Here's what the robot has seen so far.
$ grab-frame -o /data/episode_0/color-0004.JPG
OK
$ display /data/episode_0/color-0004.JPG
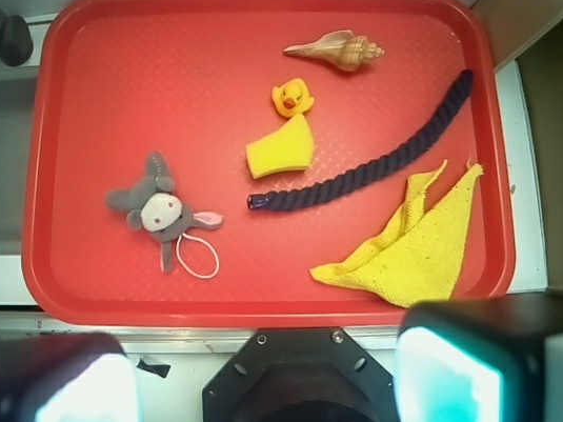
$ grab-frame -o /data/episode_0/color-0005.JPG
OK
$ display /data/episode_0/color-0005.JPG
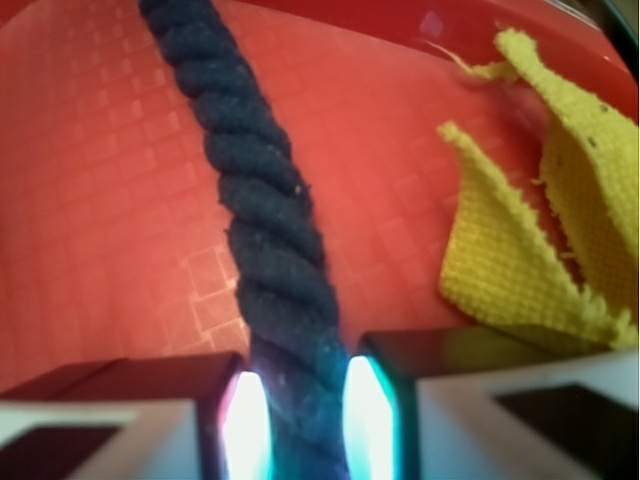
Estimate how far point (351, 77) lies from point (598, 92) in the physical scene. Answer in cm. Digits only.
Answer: 7.0
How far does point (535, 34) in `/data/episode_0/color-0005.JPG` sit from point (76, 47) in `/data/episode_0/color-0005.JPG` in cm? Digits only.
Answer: 13.0
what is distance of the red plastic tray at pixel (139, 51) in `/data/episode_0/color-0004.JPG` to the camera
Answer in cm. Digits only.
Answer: 31.2
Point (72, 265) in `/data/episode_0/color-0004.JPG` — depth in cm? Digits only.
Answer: 28.8
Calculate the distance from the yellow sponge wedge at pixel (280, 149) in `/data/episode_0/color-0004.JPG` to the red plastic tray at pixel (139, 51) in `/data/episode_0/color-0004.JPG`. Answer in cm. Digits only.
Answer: 16.9
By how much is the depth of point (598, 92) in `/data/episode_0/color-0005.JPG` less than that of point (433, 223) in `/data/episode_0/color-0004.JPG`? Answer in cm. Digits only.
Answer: 20.0
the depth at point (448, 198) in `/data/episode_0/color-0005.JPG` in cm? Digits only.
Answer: 7.8
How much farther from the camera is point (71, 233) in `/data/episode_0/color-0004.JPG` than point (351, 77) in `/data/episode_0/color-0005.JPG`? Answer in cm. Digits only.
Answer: 20.5
